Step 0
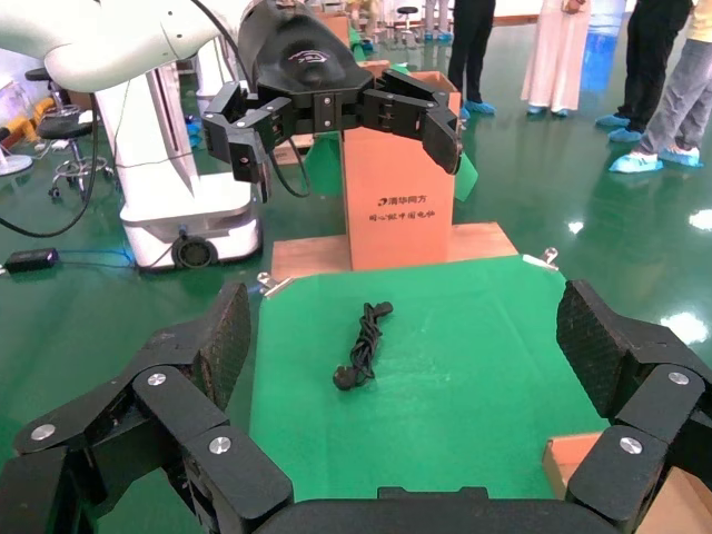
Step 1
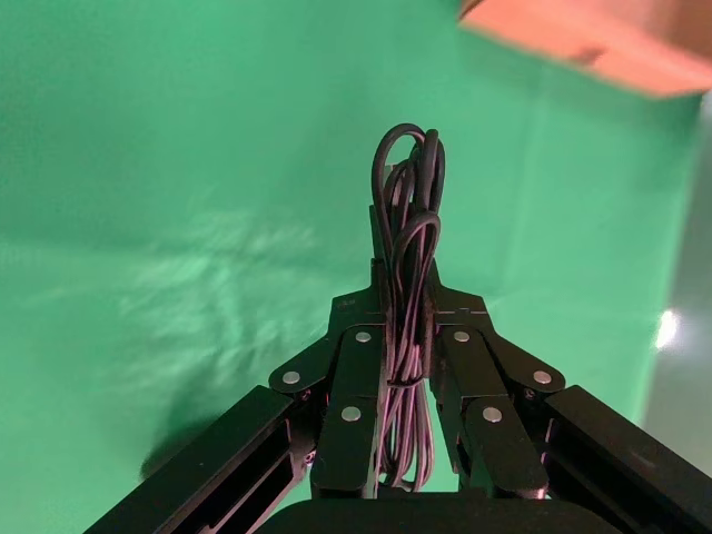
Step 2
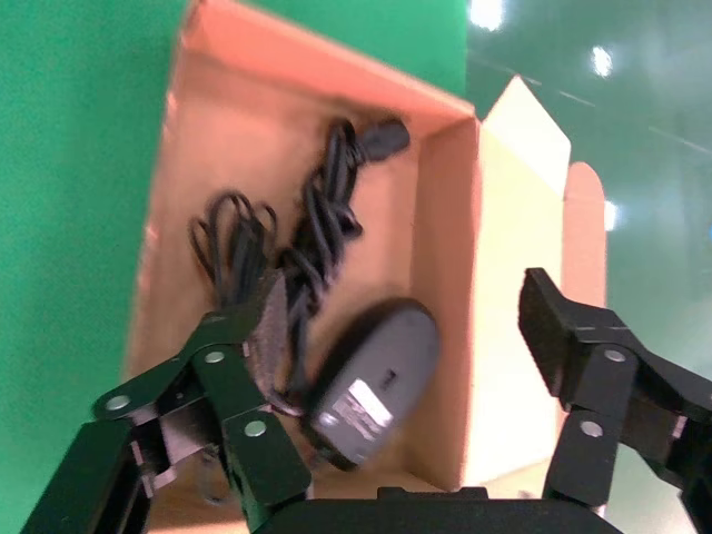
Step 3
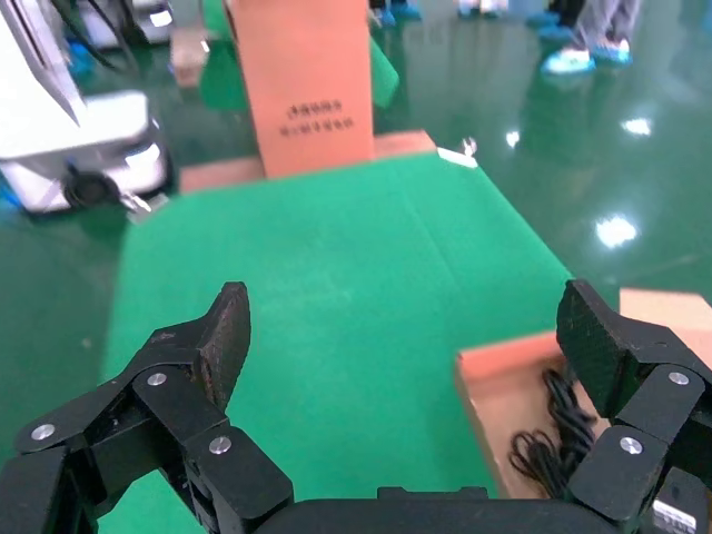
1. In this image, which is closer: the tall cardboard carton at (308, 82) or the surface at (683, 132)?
The tall cardboard carton at (308, 82).
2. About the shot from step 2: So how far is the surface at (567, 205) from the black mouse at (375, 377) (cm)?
27 cm.
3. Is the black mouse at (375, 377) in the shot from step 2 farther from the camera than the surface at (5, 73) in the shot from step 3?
No.
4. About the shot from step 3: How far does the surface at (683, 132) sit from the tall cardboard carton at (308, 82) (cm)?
189 cm.
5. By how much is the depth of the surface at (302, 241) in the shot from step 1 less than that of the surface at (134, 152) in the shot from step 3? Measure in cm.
174 cm.
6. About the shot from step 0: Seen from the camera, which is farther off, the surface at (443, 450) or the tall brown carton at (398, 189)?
The tall brown carton at (398, 189).
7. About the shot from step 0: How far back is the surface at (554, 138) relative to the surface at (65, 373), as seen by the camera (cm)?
177 cm.
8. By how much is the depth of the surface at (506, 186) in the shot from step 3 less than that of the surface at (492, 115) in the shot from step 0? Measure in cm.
214 cm.
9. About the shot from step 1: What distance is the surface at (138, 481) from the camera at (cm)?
30 cm.
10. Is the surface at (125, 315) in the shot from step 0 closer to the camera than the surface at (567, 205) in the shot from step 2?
No.
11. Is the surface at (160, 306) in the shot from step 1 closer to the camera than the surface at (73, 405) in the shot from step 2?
No.
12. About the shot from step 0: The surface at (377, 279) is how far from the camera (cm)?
99 cm.
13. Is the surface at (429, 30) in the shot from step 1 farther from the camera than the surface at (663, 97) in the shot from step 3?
No.
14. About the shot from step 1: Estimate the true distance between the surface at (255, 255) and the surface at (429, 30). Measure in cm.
18 cm.
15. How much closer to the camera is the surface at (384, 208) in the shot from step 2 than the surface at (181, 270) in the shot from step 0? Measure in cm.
209 cm.
